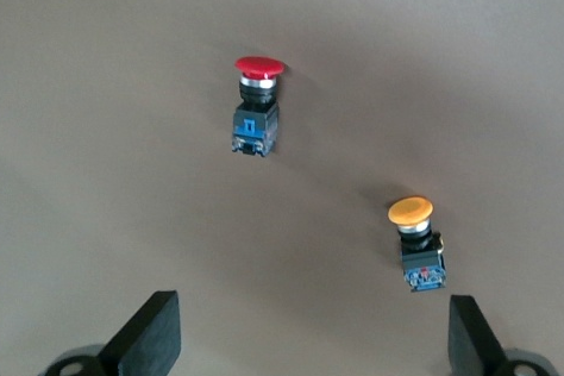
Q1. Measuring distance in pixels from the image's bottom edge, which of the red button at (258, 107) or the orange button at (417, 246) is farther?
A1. the red button

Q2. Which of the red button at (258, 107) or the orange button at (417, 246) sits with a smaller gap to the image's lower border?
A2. the orange button

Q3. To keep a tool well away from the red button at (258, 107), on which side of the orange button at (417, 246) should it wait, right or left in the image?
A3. right

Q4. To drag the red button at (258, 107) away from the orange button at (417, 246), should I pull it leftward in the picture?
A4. yes

